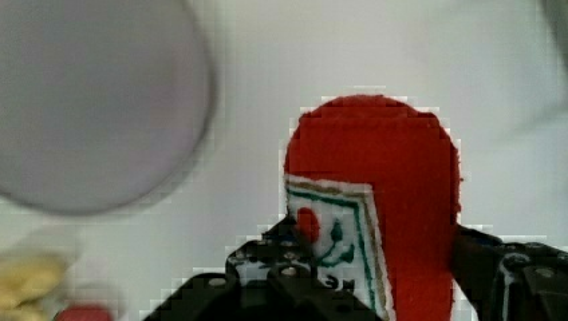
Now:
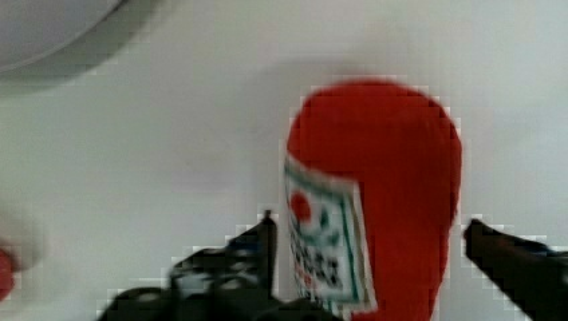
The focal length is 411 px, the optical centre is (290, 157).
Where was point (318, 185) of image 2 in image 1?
moved
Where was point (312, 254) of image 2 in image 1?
moved
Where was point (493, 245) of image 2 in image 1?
on the gripper
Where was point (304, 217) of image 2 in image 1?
moved
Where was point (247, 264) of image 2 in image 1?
on the gripper
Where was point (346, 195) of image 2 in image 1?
moved
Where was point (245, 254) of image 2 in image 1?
on the gripper
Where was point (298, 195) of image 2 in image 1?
moved
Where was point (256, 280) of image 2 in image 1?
on the gripper
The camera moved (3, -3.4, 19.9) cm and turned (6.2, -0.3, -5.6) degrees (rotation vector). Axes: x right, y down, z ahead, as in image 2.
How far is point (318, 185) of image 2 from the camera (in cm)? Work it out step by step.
Same point in image 1: it moved, so can't triangulate
Depth ≈ 16.8 cm
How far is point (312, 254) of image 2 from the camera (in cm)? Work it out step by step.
Same point in image 1: it moved, so can't triangulate
Depth ≈ 17.5 cm
